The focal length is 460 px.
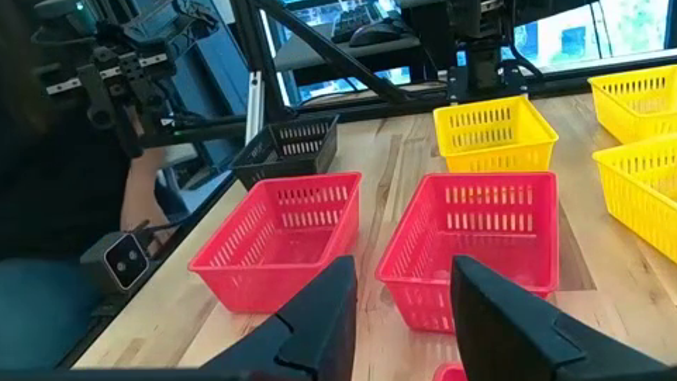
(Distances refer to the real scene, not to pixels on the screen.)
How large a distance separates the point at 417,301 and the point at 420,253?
8.7 centimetres

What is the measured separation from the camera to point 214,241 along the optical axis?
400mm

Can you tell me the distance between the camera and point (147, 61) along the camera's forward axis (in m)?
0.688

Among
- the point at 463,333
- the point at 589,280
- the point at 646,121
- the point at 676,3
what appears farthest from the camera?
the point at 676,3

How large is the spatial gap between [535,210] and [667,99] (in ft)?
1.121

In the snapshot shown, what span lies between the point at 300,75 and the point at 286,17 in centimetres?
33.3

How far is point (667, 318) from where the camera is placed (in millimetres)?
284

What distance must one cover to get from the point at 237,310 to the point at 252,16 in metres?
0.522

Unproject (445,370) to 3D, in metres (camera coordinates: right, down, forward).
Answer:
(0.053, 0.089, 0.221)

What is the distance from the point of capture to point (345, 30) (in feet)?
3.694

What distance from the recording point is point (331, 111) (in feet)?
2.766

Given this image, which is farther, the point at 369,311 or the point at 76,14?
the point at 76,14

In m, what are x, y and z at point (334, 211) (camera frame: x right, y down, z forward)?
(-0.004, 0.022, 0.473)

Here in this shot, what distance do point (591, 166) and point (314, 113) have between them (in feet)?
1.668

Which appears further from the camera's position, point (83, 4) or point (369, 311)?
point (83, 4)

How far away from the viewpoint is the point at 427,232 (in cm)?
41.0

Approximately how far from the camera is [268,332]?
68 millimetres

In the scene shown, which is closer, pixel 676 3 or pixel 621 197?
pixel 621 197

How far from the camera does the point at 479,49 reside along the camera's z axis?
66.6 cm

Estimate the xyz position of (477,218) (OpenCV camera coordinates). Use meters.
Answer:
(0.129, 0.026, 0.415)

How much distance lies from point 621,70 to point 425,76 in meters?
0.410

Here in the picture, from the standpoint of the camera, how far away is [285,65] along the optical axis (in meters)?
0.894

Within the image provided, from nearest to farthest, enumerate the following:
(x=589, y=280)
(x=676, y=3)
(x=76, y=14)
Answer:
1. (x=589, y=280)
2. (x=76, y=14)
3. (x=676, y=3)
